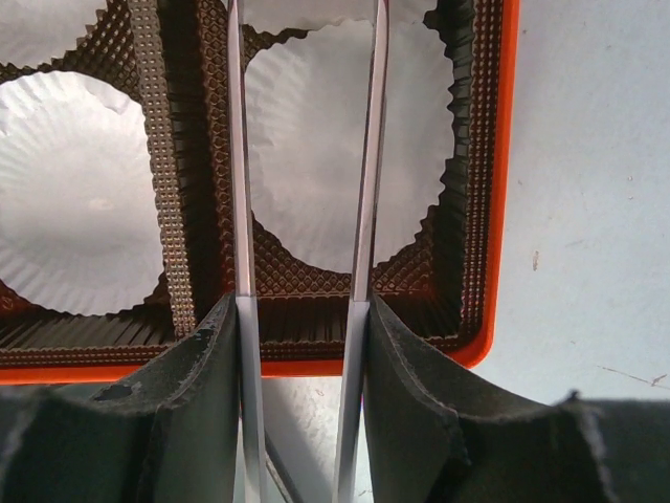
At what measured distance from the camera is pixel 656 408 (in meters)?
0.035

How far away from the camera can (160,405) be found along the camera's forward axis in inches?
2.34

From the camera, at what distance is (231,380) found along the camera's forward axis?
0.318ft

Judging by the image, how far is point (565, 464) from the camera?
0.036m

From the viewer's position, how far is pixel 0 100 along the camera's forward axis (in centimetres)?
17.1

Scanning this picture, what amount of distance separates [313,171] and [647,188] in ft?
0.465

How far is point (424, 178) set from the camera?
17.0 cm

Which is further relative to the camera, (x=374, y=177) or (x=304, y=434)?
(x=304, y=434)

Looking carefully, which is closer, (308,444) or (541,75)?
(541,75)

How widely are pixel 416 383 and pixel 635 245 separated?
0.174 metres

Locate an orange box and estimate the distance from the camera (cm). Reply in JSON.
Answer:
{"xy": [498, 157], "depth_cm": 14.4}

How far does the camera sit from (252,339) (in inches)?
5.07

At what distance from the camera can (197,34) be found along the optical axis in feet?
0.550

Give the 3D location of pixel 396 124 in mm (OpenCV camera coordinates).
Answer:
(23, -48, 173)

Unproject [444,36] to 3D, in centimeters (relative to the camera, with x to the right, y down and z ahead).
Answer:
(3.8, -7.6, 16.1)

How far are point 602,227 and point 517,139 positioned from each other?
0.055m

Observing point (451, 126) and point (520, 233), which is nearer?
point (451, 126)
